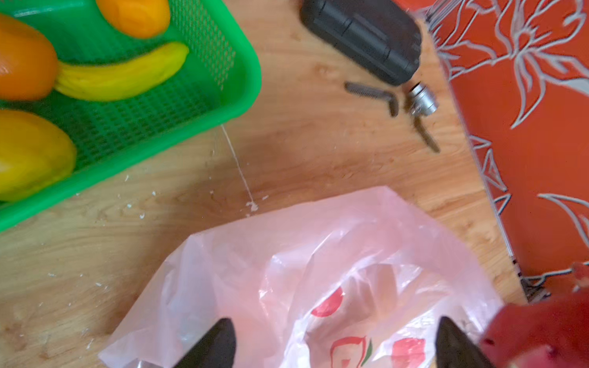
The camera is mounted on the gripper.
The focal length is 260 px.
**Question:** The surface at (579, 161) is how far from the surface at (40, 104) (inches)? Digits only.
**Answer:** 34.4

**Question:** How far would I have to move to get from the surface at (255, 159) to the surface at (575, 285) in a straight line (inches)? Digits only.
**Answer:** 28.9

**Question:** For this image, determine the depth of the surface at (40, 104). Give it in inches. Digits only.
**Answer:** 13.1

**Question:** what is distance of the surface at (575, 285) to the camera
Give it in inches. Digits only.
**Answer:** 19.9

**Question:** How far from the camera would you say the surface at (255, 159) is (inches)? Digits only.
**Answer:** 15.9

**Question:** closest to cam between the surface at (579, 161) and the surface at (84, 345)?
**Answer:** surface at (84, 345)

